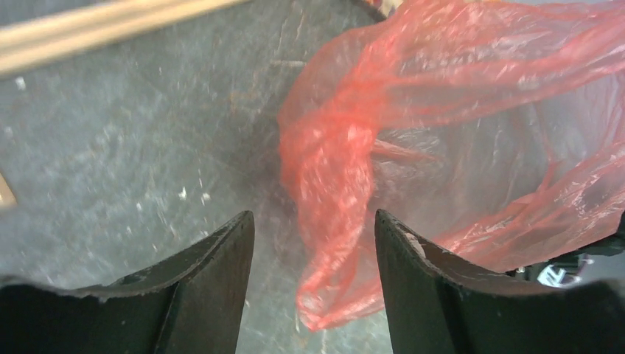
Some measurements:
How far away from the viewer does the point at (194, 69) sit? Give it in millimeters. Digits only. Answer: 396
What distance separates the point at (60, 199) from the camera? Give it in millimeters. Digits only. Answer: 320
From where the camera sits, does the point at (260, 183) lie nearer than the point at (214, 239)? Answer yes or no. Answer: No
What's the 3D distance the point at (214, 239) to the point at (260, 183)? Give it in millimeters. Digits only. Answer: 283
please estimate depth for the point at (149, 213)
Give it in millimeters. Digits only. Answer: 343
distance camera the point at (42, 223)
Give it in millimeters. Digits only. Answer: 311
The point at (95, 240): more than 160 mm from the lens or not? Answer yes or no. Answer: Yes
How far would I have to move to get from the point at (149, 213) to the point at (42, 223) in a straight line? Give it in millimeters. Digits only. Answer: 96
